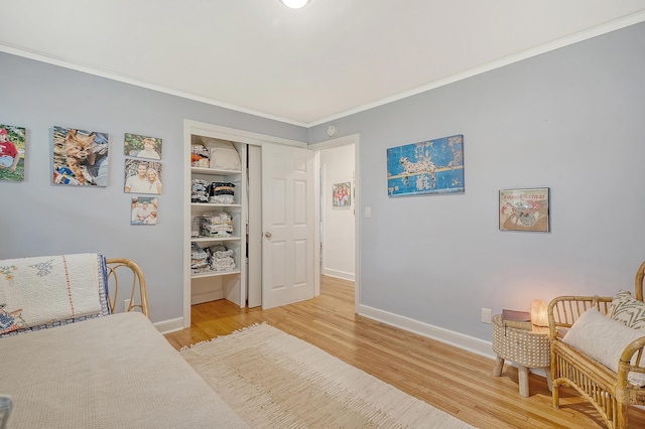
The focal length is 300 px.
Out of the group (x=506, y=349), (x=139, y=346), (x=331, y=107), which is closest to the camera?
(x=139, y=346)

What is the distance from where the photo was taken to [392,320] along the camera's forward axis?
3236 mm

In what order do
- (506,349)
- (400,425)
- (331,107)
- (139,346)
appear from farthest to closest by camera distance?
(331,107)
(506,349)
(400,425)
(139,346)

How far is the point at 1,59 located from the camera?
225cm

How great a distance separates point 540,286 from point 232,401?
2.34 metres

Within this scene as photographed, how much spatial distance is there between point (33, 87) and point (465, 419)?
3.85 m

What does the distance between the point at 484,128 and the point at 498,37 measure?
687mm

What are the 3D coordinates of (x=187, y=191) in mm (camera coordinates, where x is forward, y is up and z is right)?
(3156, 237, -1409)

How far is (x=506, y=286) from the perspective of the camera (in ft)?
8.00

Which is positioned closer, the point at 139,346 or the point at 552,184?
the point at 139,346

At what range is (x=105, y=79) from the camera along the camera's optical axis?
2.68 m

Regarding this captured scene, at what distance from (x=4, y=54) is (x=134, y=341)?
2505mm

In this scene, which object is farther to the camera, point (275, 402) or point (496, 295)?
point (496, 295)

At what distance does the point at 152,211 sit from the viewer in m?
2.92

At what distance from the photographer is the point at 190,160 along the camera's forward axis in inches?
133

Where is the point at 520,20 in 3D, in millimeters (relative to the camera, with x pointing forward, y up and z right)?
(1951, 1256, 1282)

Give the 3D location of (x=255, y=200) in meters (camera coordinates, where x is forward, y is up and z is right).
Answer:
(3.94, 0.18, -0.87)

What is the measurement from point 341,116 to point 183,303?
2813 mm

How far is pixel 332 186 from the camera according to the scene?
581cm

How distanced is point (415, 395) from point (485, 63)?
2621 mm

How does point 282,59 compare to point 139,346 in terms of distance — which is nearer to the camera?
point 139,346

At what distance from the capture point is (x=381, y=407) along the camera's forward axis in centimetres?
187

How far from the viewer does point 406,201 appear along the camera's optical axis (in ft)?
10.2
